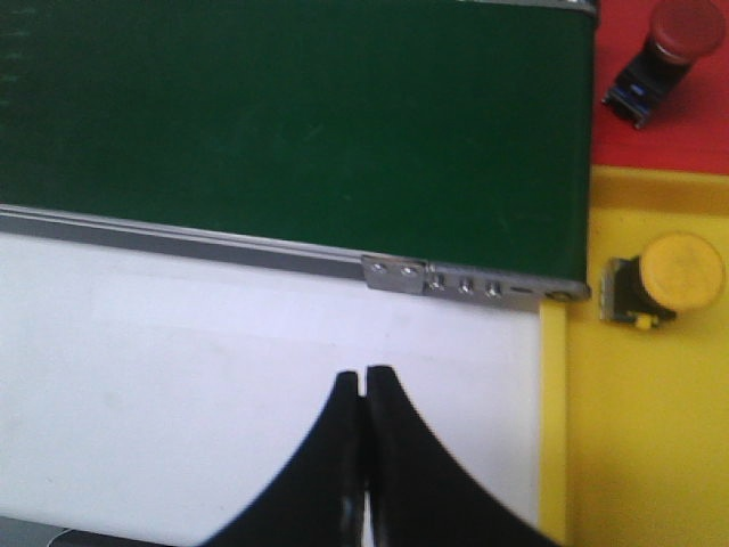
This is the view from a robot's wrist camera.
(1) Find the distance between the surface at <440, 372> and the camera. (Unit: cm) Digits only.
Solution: 33.2
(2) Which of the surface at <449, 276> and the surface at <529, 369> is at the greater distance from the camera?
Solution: surface at <529, 369>
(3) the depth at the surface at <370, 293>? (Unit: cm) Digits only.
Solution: 34.7
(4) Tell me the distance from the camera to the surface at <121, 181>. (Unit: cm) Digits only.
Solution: 29.7
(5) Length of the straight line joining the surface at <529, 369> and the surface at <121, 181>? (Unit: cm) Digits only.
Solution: 25.0
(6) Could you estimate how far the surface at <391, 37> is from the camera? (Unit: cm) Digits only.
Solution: 31.0
